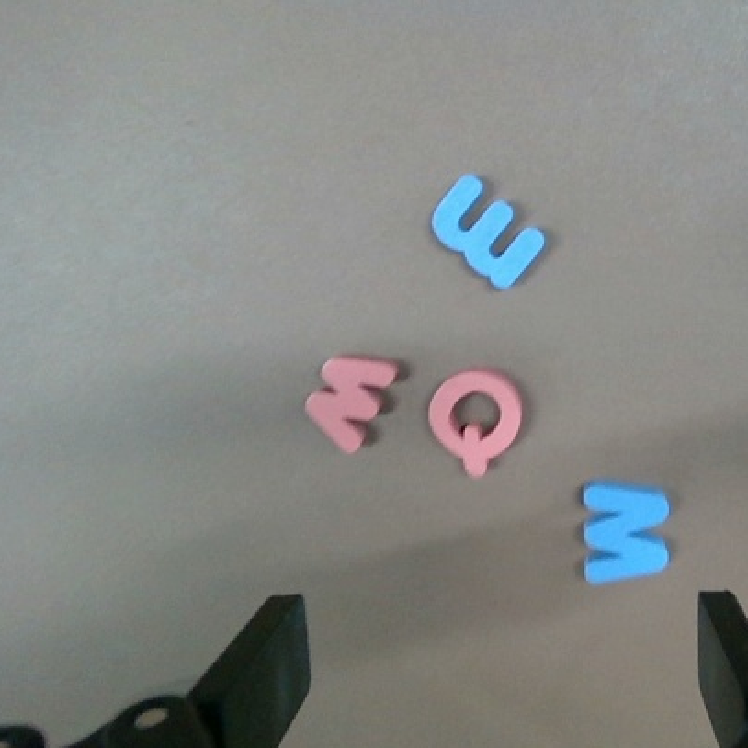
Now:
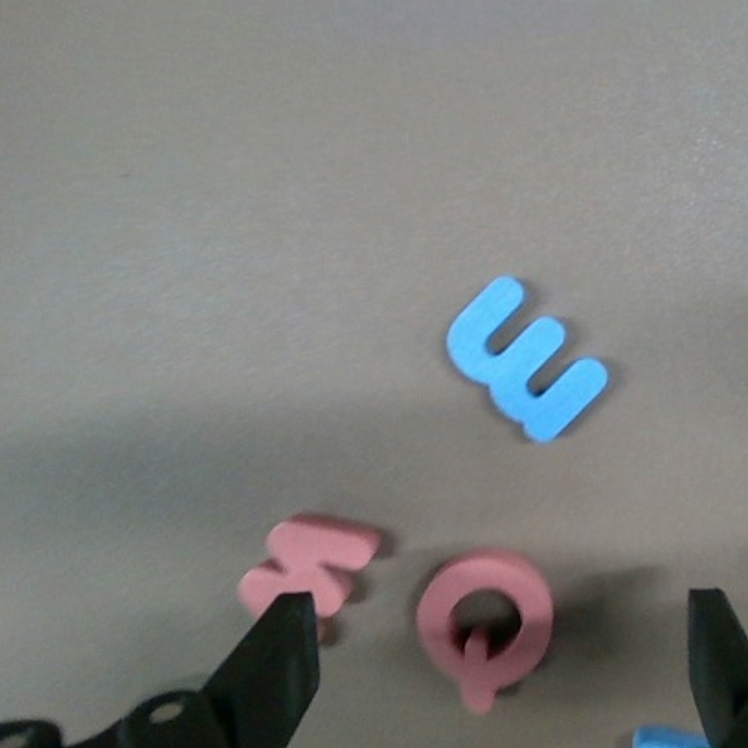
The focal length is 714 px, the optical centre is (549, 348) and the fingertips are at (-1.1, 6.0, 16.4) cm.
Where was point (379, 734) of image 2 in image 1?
[410, 499]
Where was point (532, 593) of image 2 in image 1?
[506, 394]
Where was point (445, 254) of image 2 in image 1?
[425, 162]
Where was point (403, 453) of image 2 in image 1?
[408, 304]
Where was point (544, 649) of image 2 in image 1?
[517, 430]
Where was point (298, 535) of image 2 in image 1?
[342, 367]
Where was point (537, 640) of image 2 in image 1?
[513, 424]
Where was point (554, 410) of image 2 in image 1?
[510, 266]
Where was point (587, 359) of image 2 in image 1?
[529, 228]
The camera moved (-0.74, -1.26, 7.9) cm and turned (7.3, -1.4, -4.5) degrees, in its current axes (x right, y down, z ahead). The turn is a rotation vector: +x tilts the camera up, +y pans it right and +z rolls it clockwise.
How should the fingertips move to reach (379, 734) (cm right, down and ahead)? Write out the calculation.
In image 1: (410, 499)
Lens distortion: small
Corrected for the turn = (410, 499) rotated by (-7.3, 1.4, 4.5) degrees = (408, 585)
Shift in y = 585 - 734 = -149 px
Pixels from centre = 585 - 348 = 237 px
Depth = (focal length * move down - pixels from centre * move ahead) / shift = (714 * (-1.26) - 237 * 7.9) / (-149) = (-899.64 - 1872.3) / (-149) = -2771.94 / (-149) = 18.6 cm
Right of the camera ~ -4.5 cm
Down from the camera ~ 10.2 cm
Offset = (right, down, depth) - fingertips = (-4.5, 10.2, 18.6) - (-1.1, 6.0, 16.4) = (-3.4, 4.2, 2.2) cm
Would the fingertips close on that exact spot? no
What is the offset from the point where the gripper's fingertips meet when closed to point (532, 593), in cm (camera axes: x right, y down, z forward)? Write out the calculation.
In image 1: (506, 394)
Lens distortion: small
Corrected for the turn = (506, 394) rotated by (-7.3, 1.4, 4.5) degrees = (516, 483)
Shift in y = 483 - 593 = -110 px
Pixels from centre = 483 - 348 = 135 px
Depth = (focal length * move down - pixels from centre * move ahead) / shift = (714 * (-1.26) - 135 * 7.9) / (-110) = (-899.64 - 1066.5) / (-110) = -1966.14 / (-110) = 17.9 cm
Right of the camera = (x - centre x) * depth / focal length = (532 - 549) * 17.9 / 714 = -0.4 cm
Down from the camera = (y - centre y) * depth / focal length = (593 - 348) * 17.9 / 714 = 6.1 cm
Offset = (right, down, depth) - fingertips = (-0.4, 6.1, 17.9) - (-1.1, 6.0, 16.4) = (0.7, 0.1, 1.5) cm
Would the fingertips close on that exact spot? maybe
